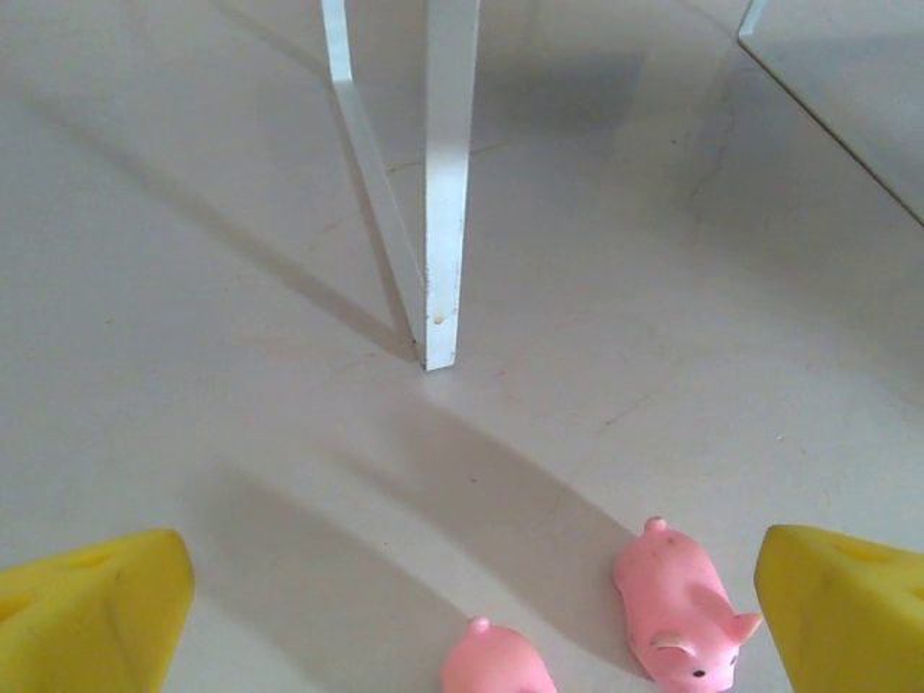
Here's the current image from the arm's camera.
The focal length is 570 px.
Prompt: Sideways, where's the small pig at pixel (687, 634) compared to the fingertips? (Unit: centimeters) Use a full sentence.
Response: The lateral shift required before the jaws line up with the small pig at pixel (687, 634) is 6.0 centimeters to the right.

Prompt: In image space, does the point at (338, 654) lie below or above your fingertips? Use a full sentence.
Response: In the shot, the point at (338, 654) is below the fingertips.

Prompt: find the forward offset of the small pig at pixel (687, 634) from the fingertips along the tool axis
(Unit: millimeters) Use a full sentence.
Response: Along the tool axis, the small pig at pixel (687, 634) sits beyond the tool tip by 36 millimeters.

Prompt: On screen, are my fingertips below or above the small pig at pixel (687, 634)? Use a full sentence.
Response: The fingertips appear above the small pig at pixel (687, 634) in the shot.

